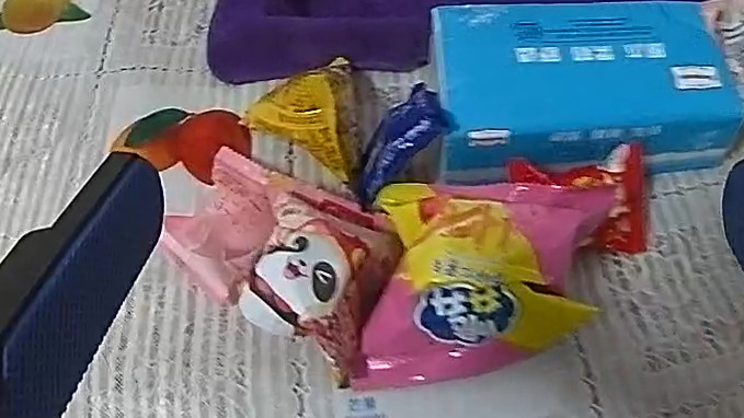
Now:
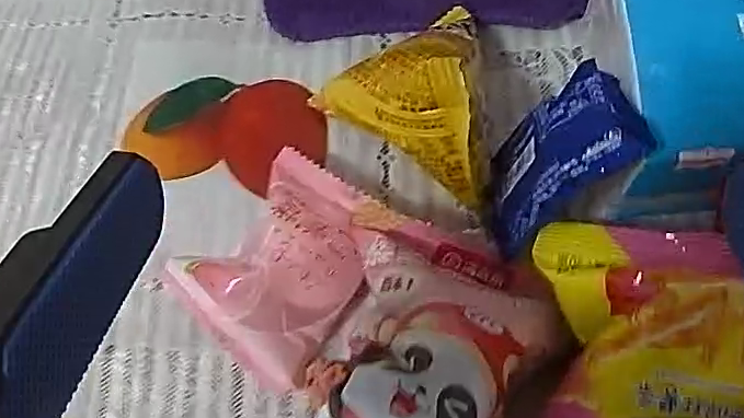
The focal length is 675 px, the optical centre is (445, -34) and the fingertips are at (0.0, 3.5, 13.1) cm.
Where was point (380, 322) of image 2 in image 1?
[280, 234]
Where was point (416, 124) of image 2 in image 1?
[304, 121]
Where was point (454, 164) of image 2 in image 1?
[330, 148]
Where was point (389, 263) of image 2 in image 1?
[289, 206]
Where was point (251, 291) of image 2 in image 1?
[200, 230]
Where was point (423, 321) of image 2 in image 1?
[306, 228]
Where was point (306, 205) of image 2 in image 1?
[236, 180]
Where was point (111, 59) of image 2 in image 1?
[98, 99]
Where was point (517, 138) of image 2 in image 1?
[375, 137]
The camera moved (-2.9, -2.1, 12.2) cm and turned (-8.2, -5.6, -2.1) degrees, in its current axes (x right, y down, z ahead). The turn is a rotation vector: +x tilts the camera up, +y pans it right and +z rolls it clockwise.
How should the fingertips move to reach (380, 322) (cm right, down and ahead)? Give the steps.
Same point in image 1: (280, 234)
Lens distortion: large, but it mostly cancels out here
With the camera's turn undone = (280, 234) rotated by (8.2, 5.6, 2.1) degrees = (347, 119)
Disparity in y = 119 - 322 = -203 px
Pixels from centre = 119 - (-34) = 153 px
Depth = (focal length × move down - pixels from centre × move ahead) / disparity = (675 × (-2.1) - 153 × 12.2) / (-203) = (-1417.5 - 1866.6) / (-203) = -3284.1 / (-203) = 16.2 cm
Right of the camera ≈ -1.7 cm
Down from the camera ≈ 9.5 cm
Offset = (right, down, depth) - fingertips = (-1.7, 9.5, 16.2) - (0.0, 3.5, 13.1) = (-1.7, 6.0, 3.1) cm
If I closed now, would that point be between the fingertips? no
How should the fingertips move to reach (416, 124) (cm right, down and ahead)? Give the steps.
Same point in image 1: (304, 121)
Lens distortion: small
With the camera's turn undone = (304, 121) rotated by (8.2, 5.6, 2.1) degrees = (370, 16)
Disparity in y = 16 - 124 = -108 px
Pixels from centre = 16 - (-34) = 50 px
Depth = (focal length × move down - pixels from centre × move ahead) / disparity = (675 × (-2.1) - 50 × 12.2) / (-108) = (-1417.5 - 610) / (-108) = -2027.5 / (-108) = 18.8 cm
Right of the camera = (x - centre x) × depth / focal length = (416 - 445) × 18.8 / 675 = -0.8 cm
Down from the camera = (y - centre y) × depth / focal length = (124 - (-34)) × 18.8 / 675 = 4.4 cm
Offset = (right, down, depth) - fingertips = (-0.8, 4.4, 18.8) - (0.0, 3.5, 13.1) = (-0.8, 0.9, 5.7) cm
If I closed now, would that point be between the fingertips? no
